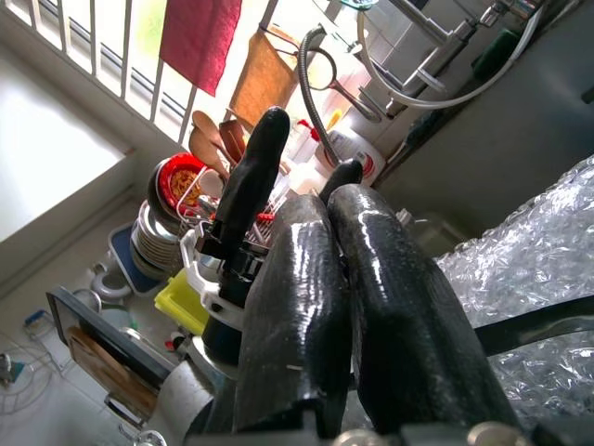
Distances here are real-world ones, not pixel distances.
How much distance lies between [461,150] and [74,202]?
99.1 centimetres

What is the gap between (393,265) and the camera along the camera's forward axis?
2.46 inches

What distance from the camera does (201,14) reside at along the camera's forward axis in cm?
70.5

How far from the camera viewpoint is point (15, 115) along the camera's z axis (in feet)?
3.31

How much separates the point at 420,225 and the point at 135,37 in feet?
2.65

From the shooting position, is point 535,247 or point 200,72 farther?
point 200,72

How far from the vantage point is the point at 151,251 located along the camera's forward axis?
1.03 meters

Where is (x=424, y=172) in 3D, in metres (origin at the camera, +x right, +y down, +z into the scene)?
(0.217, -0.073, 0.614)

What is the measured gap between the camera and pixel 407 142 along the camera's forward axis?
599 millimetres

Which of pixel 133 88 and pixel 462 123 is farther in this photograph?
pixel 133 88

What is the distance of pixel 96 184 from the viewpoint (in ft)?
3.44

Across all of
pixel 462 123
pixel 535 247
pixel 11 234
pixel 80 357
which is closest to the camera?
pixel 535 247

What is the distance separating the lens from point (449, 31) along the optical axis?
0.49 metres

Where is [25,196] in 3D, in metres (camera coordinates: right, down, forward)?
(-0.695, -0.049, 0.930)

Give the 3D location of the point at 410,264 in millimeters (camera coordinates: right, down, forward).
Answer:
(20, 8, 64)

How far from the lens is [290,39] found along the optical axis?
686 millimetres

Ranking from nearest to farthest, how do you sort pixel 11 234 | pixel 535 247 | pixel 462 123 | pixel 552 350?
pixel 552 350, pixel 535 247, pixel 462 123, pixel 11 234

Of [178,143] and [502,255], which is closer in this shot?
[502,255]

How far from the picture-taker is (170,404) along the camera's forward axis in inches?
8.20

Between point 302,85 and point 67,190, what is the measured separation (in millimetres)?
777

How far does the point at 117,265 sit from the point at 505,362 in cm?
120.6

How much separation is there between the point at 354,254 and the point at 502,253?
111 millimetres

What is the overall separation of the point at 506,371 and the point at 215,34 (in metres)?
0.76
